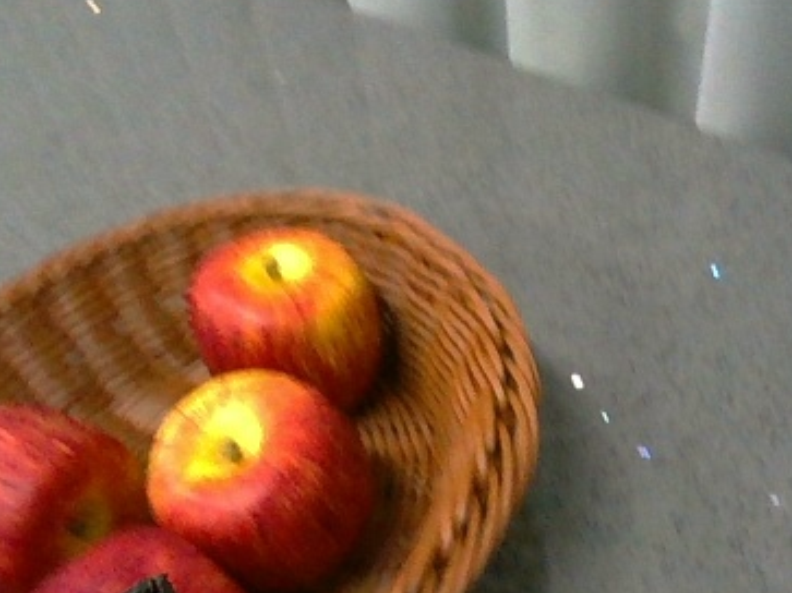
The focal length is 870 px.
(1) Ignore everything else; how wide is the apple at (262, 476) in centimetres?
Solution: approximately 7.3 cm
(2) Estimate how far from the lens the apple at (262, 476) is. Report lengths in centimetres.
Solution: approximately 25.8 cm
